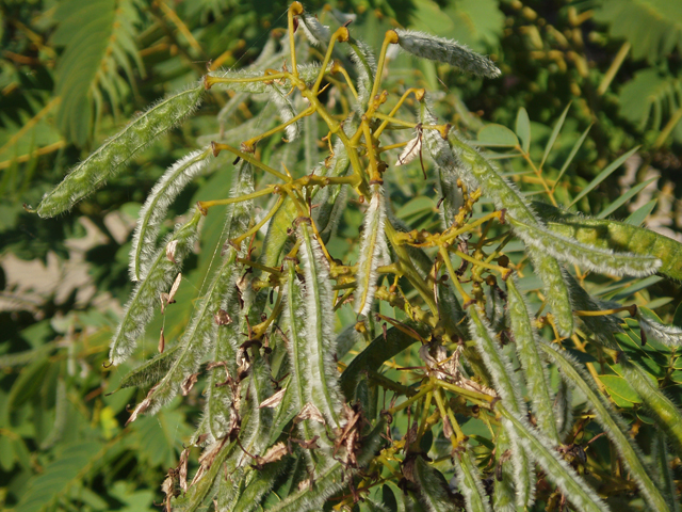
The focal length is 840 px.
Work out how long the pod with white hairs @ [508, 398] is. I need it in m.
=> Around 0.078 m.
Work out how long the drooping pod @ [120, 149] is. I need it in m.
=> Around 0.089 m.
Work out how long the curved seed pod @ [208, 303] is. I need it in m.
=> Around 0.108 m.
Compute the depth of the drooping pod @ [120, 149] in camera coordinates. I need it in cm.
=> Around 36.4 cm.
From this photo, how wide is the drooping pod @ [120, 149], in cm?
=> Around 1.2 cm.
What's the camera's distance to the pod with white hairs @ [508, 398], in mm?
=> Around 323 mm.
